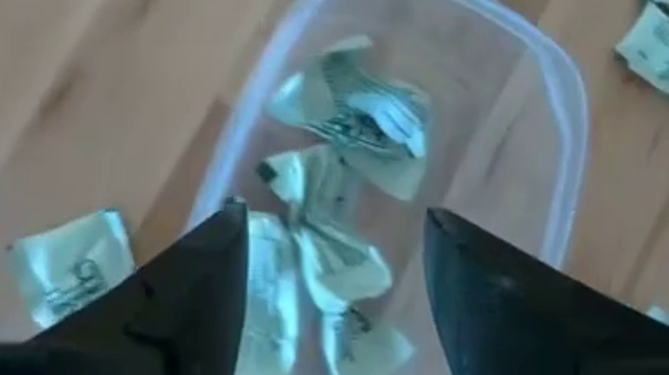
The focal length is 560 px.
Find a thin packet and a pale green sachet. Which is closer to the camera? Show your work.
Thin packet: pixel (666, 56), depth ≈ 21.5 cm
Pale green sachet: pixel (71, 263), depth ≈ 16.6 cm
Comparison: 16.6 < 21.5
Closer to the camera: pale green sachet
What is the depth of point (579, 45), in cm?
21.2
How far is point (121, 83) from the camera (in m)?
0.17
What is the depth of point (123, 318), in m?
0.06
